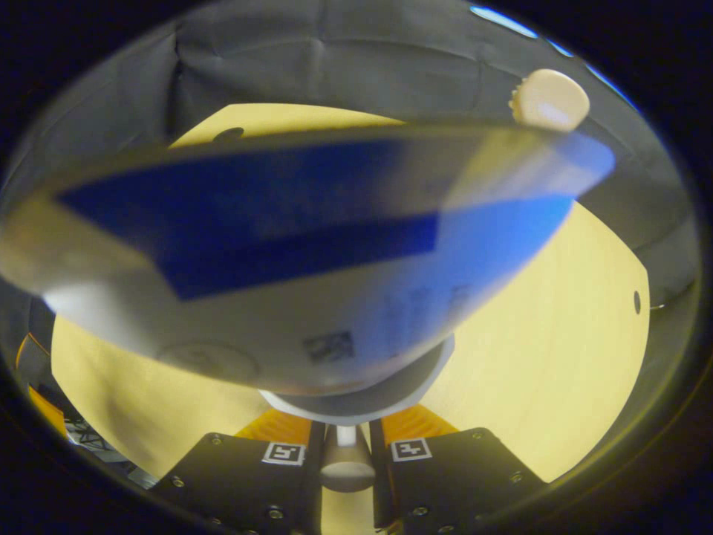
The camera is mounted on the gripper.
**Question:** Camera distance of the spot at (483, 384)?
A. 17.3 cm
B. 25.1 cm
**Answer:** A

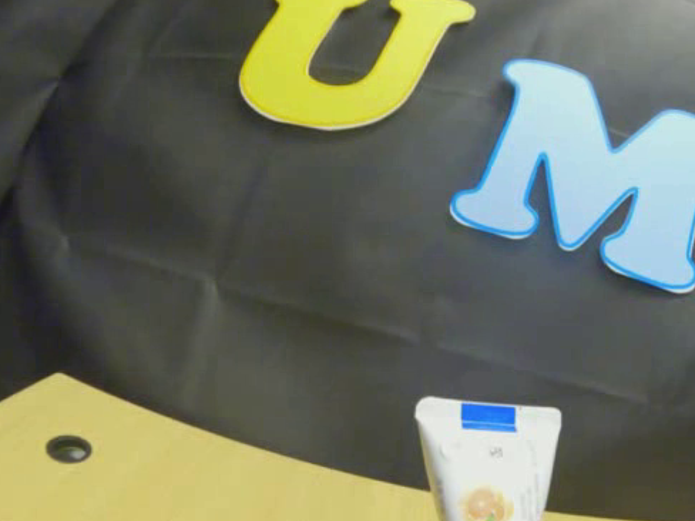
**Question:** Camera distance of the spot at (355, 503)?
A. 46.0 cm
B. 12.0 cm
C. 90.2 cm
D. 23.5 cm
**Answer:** A

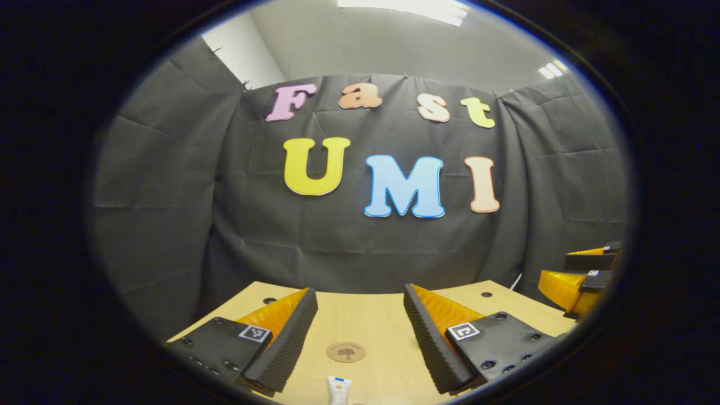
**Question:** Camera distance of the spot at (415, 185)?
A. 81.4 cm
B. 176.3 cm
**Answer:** A

